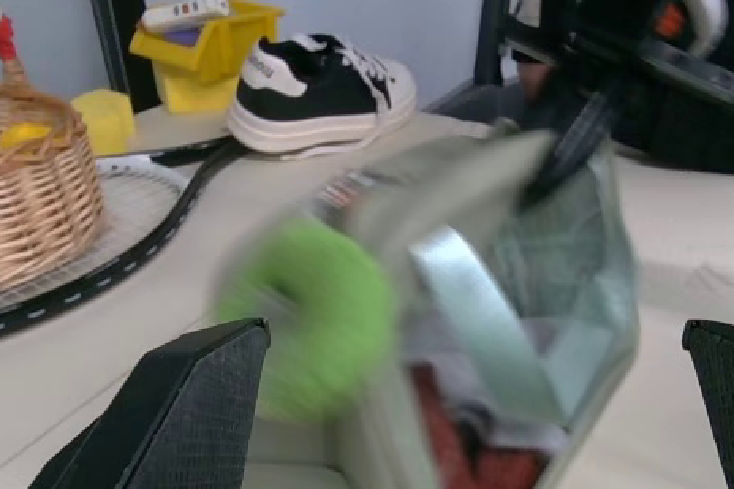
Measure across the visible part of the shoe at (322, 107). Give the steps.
True span ≈ 13.6 cm
Edges: (322, 34), (322, 154)
Span in pixels = 154 - 34 = 120 px
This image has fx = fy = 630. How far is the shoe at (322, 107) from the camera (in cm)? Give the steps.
Distance from the camera = focal length * true span / span in pixels = 630 * 13.6 / 120 = 71.4 cm
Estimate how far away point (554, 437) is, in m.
0.251
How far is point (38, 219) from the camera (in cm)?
44.5
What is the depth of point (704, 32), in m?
0.290
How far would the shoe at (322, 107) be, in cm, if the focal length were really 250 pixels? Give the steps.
Distance from the camera = focal length * true span / span in pixels = 250 * 13.6 / 120 = 28.3 cm
